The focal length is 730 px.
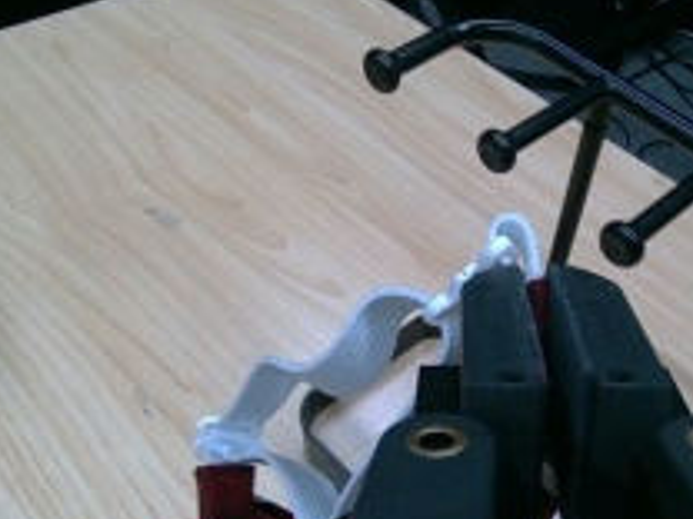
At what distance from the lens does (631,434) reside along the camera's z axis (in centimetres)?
7.2

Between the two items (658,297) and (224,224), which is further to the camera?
(224,224)

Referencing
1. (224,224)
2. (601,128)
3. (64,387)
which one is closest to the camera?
(601,128)

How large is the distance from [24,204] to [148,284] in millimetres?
97

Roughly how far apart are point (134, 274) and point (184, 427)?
0.102m

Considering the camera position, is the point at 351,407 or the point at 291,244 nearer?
the point at 351,407

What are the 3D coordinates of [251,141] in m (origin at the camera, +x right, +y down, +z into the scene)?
(-0.059, -0.076, 0.491)

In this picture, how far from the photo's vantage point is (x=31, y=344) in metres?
0.383

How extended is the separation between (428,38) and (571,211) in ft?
0.258

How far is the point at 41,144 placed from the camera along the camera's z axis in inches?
19.11

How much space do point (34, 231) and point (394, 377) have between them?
8.75 inches

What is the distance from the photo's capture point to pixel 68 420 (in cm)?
35.2

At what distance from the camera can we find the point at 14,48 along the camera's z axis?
0.556m

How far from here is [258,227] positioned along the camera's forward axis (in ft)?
1.435

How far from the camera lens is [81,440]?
1.131 ft

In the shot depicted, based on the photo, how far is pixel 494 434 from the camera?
0.077 metres

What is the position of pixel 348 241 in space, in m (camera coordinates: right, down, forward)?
(0.003, -0.010, 0.431)

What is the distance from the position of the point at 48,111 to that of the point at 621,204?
0.374 metres

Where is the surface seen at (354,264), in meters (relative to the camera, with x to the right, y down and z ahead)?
(0.006, 0.003, 0.417)

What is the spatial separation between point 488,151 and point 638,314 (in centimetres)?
24.3

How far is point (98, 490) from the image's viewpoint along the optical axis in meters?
0.328

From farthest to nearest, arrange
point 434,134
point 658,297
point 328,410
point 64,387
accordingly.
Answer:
point 434,134 > point 658,297 > point 64,387 > point 328,410

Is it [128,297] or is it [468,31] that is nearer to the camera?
[468,31]
